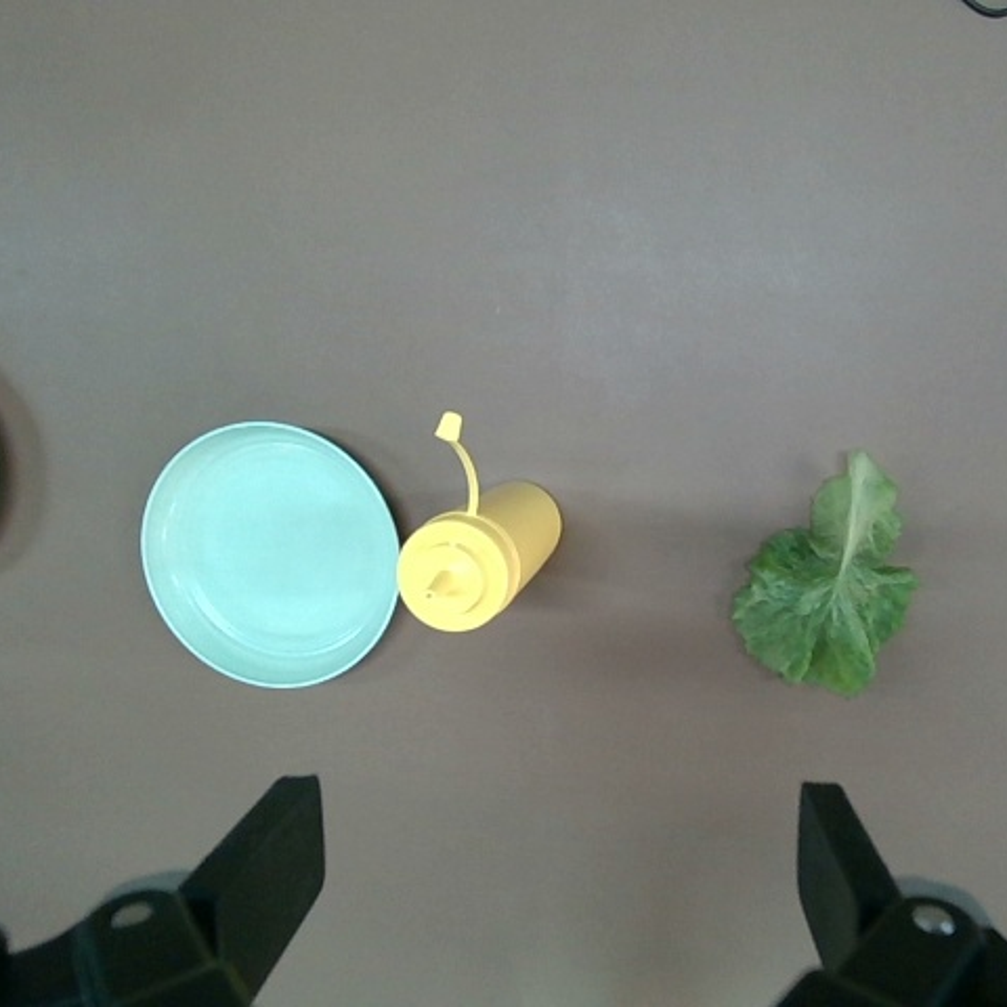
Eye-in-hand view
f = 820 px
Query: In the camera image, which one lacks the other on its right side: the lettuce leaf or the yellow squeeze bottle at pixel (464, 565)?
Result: The lettuce leaf
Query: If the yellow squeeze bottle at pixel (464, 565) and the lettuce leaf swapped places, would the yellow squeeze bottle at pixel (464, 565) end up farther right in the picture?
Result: Yes
